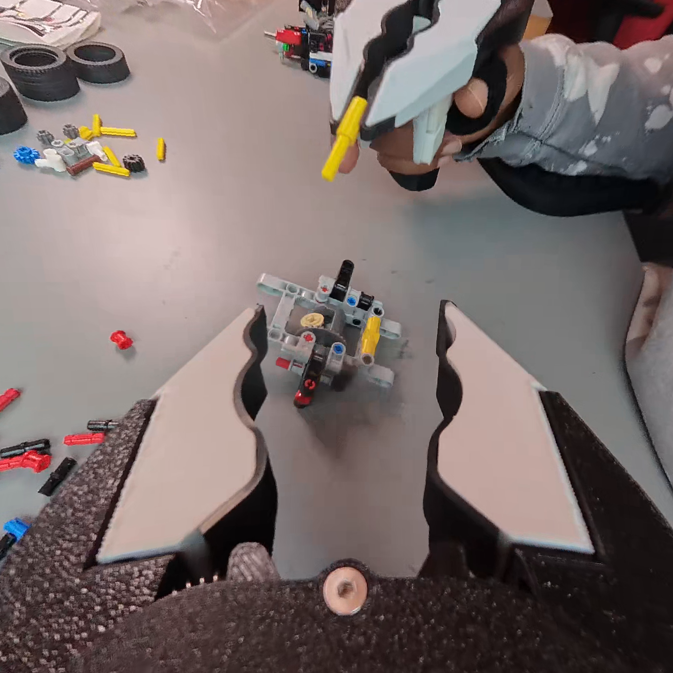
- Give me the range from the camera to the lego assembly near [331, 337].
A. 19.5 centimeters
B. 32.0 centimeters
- A.
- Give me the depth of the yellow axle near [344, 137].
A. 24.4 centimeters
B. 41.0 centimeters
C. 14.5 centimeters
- C.
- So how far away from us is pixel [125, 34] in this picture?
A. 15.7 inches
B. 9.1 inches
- A.
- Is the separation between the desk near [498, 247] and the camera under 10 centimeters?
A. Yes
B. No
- B.
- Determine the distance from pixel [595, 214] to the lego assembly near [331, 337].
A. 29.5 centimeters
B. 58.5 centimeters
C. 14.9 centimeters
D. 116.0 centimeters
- A.
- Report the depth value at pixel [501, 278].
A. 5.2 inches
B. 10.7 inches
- B.
